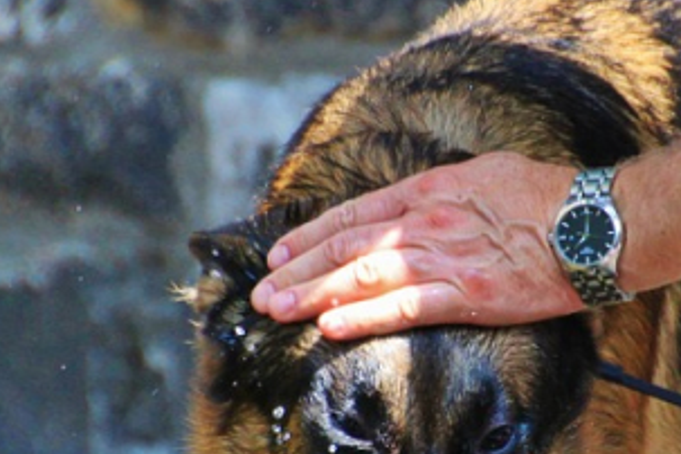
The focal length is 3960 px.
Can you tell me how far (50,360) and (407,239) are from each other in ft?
15.8

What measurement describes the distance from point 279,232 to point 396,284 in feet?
3.19

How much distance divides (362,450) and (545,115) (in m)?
0.85

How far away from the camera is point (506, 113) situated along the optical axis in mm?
7301

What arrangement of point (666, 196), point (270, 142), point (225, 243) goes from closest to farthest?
point (666, 196), point (225, 243), point (270, 142)

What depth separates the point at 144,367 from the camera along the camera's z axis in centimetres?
1081

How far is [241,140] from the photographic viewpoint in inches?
418

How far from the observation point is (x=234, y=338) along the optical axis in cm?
728

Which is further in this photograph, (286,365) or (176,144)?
(176,144)

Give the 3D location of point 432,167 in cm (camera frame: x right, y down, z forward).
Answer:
(16, -11, 702)

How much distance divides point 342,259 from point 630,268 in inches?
32.6

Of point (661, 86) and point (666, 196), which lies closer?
point (666, 196)

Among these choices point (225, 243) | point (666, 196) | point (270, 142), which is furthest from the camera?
point (270, 142)

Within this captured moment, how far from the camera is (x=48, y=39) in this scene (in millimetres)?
10580

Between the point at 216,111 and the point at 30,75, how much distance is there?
507 mm

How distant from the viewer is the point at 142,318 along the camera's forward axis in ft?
35.4

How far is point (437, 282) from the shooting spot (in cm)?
594

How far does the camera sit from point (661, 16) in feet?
26.7

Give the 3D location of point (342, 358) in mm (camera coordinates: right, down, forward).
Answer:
(4, 220, 6623)

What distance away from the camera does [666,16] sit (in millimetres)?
8138

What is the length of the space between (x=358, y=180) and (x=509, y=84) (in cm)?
42

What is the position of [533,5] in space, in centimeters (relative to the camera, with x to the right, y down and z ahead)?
(41, -47, 848)

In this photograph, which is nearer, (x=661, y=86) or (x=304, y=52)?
(x=661, y=86)
